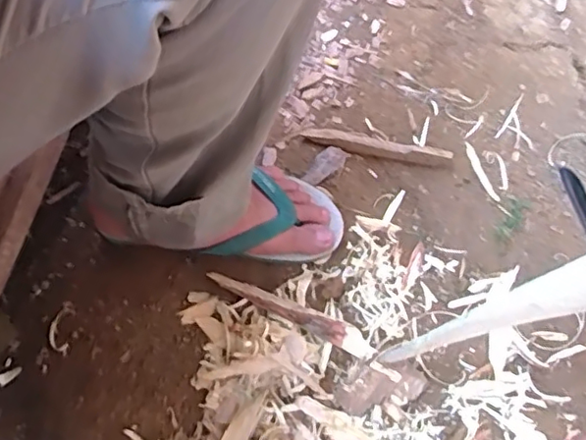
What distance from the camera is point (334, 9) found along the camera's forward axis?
0.76 m

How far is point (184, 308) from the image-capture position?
0.61 m

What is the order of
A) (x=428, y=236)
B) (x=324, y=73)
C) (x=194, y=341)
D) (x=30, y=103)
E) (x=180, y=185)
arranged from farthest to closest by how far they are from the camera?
(x=324, y=73) → (x=428, y=236) → (x=194, y=341) → (x=180, y=185) → (x=30, y=103)

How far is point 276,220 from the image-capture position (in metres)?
0.61

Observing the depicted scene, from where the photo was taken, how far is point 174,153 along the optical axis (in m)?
0.43

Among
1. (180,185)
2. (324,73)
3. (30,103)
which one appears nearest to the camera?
(30,103)

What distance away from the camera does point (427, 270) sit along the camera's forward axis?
2.107 feet

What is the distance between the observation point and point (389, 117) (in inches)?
28.12

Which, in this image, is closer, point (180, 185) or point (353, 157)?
point (180, 185)

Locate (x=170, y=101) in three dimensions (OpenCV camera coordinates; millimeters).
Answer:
(-73, -70, 358)

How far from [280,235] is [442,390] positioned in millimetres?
217

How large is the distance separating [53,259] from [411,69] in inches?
18.57

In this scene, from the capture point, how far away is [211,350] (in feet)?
1.96

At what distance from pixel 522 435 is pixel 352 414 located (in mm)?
159

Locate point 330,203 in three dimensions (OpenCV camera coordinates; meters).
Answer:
(0.040, -0.017, 0.648)

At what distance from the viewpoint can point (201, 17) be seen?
0.30 metres

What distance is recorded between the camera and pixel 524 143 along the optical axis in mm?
709

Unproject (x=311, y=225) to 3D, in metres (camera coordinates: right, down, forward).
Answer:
(0.019, 0.006, 0.621)

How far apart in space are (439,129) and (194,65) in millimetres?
444

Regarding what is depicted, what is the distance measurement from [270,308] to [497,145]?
1.087ft

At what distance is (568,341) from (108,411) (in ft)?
1.49

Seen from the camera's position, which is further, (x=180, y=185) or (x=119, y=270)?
(x=119, y=270)
